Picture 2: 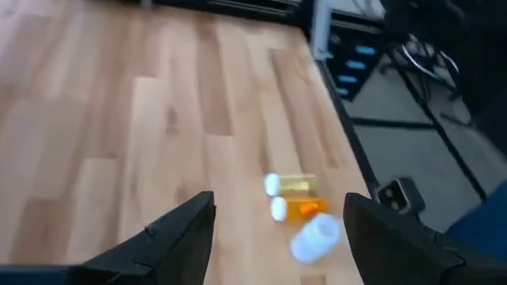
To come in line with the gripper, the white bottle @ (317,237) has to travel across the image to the left.
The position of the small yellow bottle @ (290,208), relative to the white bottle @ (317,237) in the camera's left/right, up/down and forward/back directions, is 0.020 m left, 0.017 m up and 0.069 m forward.
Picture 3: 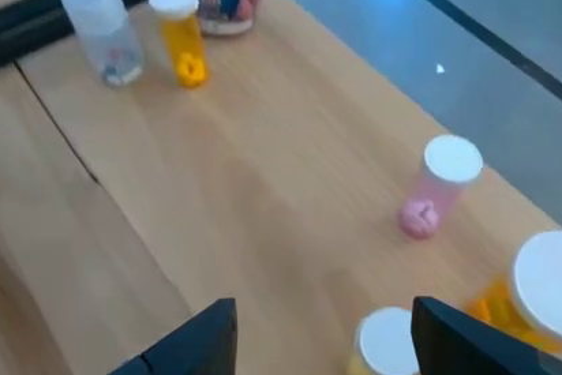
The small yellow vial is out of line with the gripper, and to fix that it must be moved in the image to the right.
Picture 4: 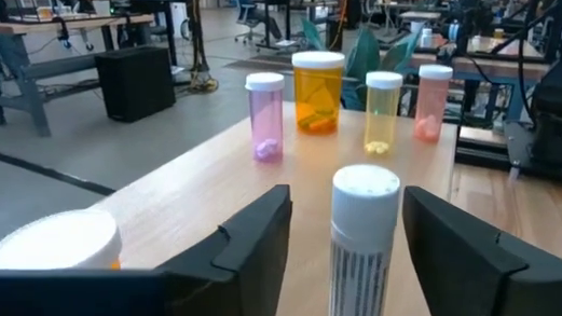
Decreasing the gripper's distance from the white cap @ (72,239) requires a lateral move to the left.
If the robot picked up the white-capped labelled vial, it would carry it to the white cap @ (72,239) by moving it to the left in the frame.
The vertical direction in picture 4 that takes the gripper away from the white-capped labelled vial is down.
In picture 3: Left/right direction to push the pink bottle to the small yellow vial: left.
